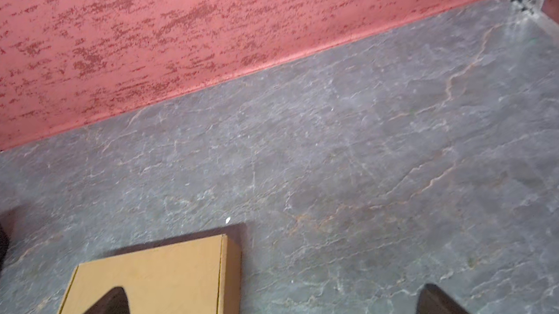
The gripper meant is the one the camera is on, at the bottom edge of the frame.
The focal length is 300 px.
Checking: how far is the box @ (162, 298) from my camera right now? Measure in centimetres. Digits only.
29.6
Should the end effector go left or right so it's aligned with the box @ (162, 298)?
left
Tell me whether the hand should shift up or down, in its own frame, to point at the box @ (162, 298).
down
